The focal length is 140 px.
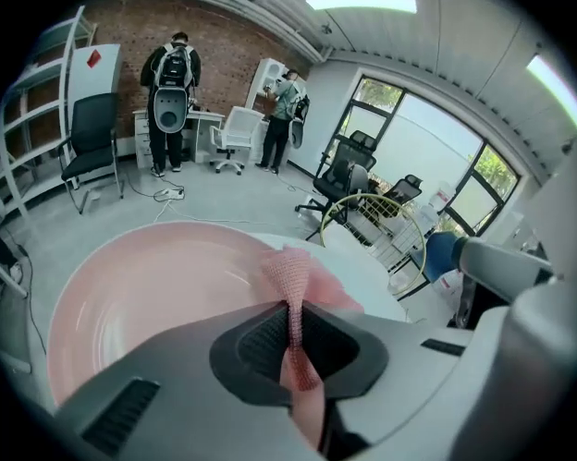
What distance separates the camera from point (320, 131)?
2.478m

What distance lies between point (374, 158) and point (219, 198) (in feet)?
5.870

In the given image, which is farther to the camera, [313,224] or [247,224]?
[313,224]

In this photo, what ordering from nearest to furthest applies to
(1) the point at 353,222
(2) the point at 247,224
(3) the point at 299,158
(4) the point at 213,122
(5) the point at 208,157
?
(1) the point at 353,222 → (2) the point at 247,224 → (4) the point at 213,122 → (5) the point at 208,157 → (3) the point at 299,158

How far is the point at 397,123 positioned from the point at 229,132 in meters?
2.694

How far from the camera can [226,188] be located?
4.885 ft

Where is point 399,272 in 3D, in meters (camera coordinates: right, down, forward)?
(1.496, 0.575, 1.535)

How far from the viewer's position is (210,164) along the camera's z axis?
1776mm

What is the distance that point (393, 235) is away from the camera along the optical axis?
6.844 feet

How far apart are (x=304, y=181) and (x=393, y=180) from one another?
5.478 feet

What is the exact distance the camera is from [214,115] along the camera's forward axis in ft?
4.649

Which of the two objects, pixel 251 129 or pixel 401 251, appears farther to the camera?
pixel 401 251

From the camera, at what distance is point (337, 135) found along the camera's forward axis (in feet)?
7.852

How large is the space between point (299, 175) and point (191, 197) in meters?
2.093

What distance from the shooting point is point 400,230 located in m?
2.016

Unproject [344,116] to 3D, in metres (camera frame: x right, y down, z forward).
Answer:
(1.065, -2.205, 2.146)

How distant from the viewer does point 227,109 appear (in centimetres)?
178.9

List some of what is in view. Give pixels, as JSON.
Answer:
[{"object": "plate", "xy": [134, 289]}, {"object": "cloth", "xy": [292, 268]}]
